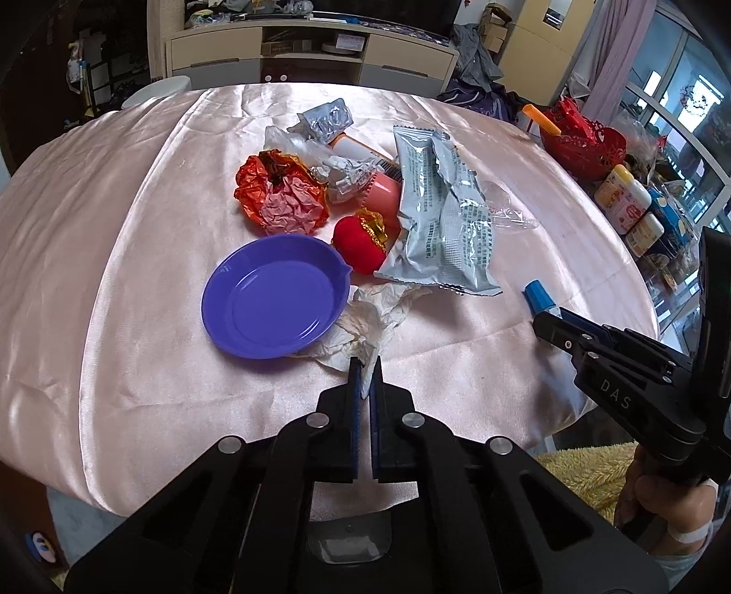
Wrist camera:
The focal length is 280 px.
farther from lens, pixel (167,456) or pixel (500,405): Pixel (500,405)
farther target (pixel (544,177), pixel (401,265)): Pixel (544,177)
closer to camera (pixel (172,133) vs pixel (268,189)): Pixel (268,189)
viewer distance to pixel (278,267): 6in
